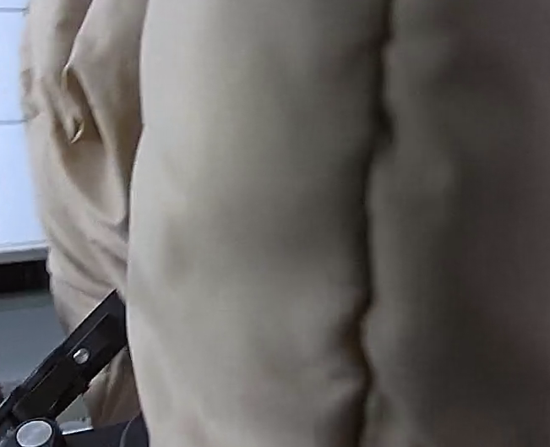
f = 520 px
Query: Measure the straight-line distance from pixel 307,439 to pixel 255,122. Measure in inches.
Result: 1.2 inches
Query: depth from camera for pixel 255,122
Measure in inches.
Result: 1.8 inches
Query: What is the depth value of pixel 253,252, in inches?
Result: 1.9 inches
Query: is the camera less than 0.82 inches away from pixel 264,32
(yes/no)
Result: No
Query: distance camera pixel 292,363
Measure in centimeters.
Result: 4.8 centimeters
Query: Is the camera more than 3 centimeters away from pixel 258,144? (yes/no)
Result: Yes
